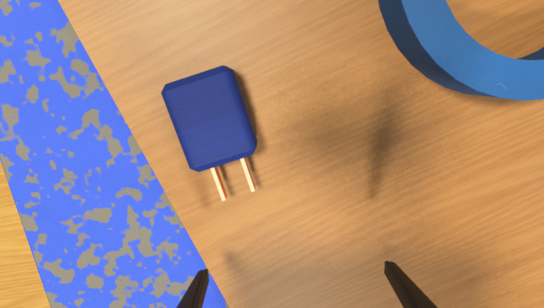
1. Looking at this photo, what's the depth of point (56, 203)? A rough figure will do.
I'd estimate 17 cm.
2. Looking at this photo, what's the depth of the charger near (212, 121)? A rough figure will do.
I'd estimate 14 cm.
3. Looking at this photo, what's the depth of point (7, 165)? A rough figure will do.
I'd estimate 17 cm.
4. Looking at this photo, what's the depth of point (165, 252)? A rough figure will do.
I'd estimate 18 cm.
